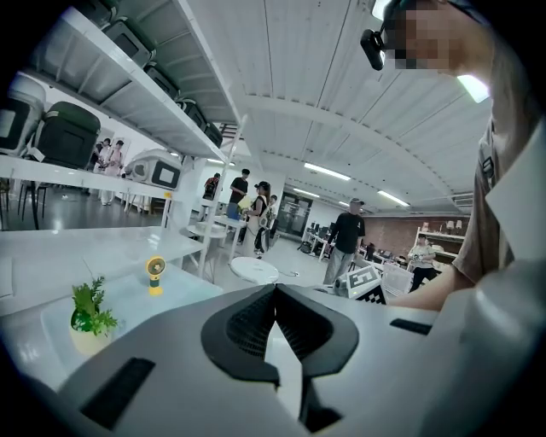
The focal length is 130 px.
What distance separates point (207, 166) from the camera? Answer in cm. Somewhere near 467.2 centimetres.
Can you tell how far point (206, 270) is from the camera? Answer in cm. Looks like 174.5 centimetres.
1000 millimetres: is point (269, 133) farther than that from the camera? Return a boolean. True
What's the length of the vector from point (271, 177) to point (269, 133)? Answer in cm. Looks like 196.7 centimetres.
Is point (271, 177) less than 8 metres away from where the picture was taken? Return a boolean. True
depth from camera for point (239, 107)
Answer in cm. I'd say 187.9 centimetres.
